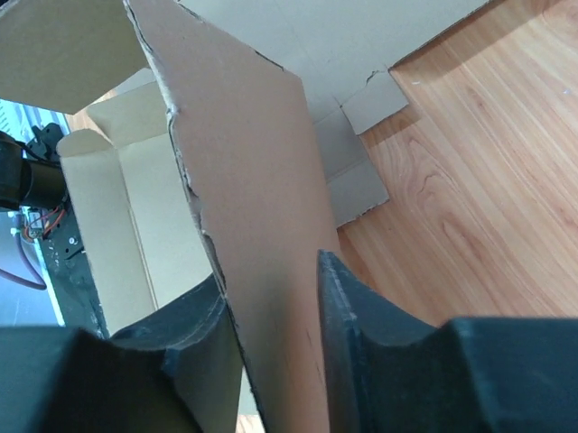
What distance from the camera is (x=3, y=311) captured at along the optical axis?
56.5cm

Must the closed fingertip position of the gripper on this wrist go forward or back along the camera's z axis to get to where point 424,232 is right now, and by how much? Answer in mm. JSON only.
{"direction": "forward", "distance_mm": 216}

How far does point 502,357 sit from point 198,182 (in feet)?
0.309

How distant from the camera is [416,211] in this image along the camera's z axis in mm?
369

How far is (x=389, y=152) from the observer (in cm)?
38.4

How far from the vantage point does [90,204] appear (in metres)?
0.354

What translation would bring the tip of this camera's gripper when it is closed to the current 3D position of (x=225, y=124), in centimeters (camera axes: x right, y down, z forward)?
(-1.6, -5.2, -0.4)

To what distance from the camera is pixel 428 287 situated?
0.359m

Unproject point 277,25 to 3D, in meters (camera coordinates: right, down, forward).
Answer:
(-0.013, -0.221, 0.445)

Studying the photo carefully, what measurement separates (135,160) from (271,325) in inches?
10.93

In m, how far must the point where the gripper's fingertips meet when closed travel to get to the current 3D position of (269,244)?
0.007

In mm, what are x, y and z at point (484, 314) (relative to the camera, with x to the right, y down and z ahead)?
(171, 86, 340)

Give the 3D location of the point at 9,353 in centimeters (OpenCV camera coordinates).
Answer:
(-2.4, 1.2, 3.3)

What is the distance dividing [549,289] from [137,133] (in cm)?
38.0

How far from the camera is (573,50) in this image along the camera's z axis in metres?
0.333

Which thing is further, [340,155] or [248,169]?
[340,155]

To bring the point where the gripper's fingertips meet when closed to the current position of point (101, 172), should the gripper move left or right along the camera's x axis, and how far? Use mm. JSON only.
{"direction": "left", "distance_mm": 166}

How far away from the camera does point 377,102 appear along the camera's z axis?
391mm

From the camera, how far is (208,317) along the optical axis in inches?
3.31

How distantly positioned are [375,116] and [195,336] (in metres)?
0.358

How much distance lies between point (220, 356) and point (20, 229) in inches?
24.05

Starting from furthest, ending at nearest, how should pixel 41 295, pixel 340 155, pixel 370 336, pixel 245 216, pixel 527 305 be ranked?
pixel 41 295
pixel 340 155
pixel 527 305
pixel 245 216
pixel 370 336

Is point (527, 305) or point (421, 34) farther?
point (421, 34)

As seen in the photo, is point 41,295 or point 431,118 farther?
point 41,295

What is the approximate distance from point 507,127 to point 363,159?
0.428 feet

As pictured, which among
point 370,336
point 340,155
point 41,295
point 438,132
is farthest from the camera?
point 41,295

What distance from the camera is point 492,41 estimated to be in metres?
0.358
